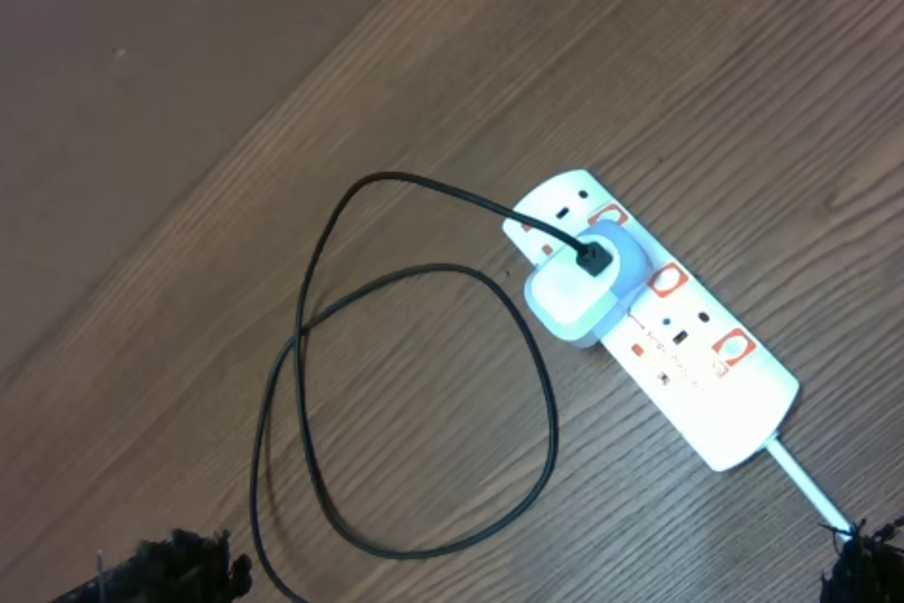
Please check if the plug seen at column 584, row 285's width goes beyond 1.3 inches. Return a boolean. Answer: true
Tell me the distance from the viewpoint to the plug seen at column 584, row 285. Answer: around 13.3 inches
